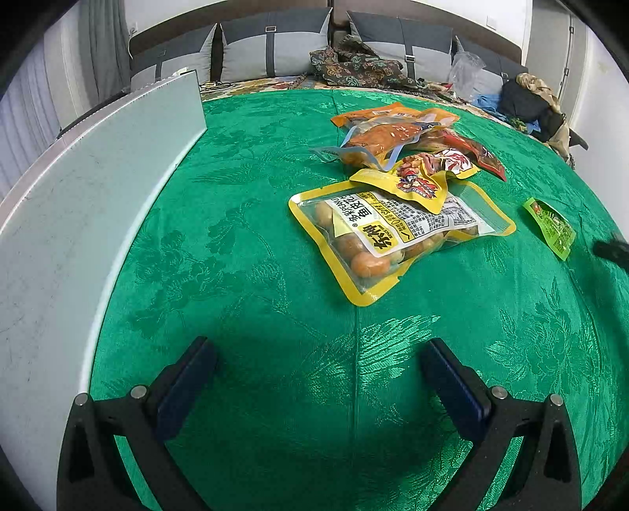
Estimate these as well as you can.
The real-world distance between point (364, 239) and point (135, 196) is approximately 7.4 in.
Between point (397, 122) and point (364, 239), the lens is nearest to point (364, 239).
From the viewpoint of this photo, point (309, 289) is 5.2 in away.
The front-to-back separation from point (135, 196) back to point (310, 146) is 3.1 in.
Along the camera's viewing axis, point (132, 230) is 6.1 in out.
From the lens, point (502, 221) is about 5.6 in away.
